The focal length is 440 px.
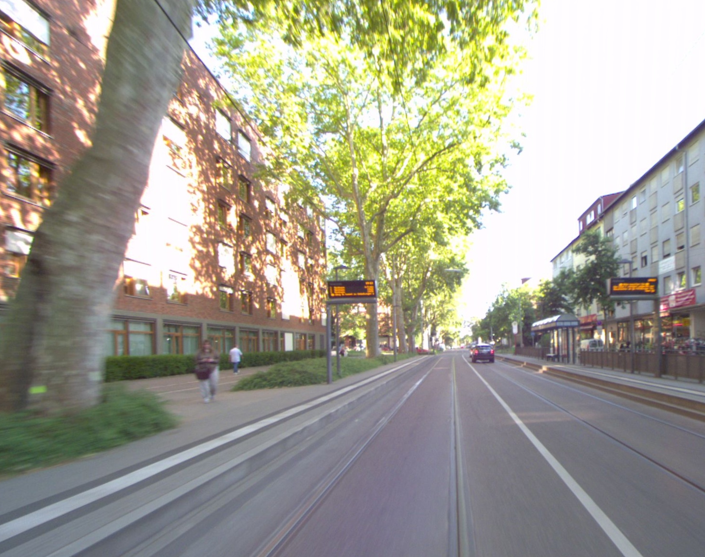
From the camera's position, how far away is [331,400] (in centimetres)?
1123

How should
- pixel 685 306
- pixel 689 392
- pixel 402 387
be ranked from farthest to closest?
pixel 685 306 > pixel 402 387 > pixel 689 392

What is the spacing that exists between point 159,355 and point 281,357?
500 inches

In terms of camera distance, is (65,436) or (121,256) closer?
(65,436)

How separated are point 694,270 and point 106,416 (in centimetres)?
3254

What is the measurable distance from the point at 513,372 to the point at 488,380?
5064 millimetres

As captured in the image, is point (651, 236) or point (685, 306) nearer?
point (685, 306)

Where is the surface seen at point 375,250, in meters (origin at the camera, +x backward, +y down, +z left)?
(-29.94, -1.75, -1.77)

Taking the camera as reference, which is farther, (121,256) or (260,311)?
(260,311)

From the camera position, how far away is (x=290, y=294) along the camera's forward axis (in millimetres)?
47096

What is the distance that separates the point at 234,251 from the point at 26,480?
105 feet

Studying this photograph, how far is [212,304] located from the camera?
107ft

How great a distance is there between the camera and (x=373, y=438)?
7745 mm

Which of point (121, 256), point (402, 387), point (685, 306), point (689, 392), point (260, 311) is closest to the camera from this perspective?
point (121, 256)

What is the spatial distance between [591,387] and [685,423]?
6.11 m

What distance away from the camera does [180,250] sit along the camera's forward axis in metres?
29.9

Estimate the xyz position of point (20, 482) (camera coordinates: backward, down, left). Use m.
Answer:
(-5.15, 2.18, 3.37)

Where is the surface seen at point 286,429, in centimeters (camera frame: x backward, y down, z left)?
(-728, 250, 105)

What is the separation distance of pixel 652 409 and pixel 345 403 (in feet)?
23.5

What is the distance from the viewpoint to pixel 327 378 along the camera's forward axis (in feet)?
49.0

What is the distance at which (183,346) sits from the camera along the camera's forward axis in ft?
97.3

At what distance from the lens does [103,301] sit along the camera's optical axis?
6731 mm

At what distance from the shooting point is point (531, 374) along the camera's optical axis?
67.9 ft
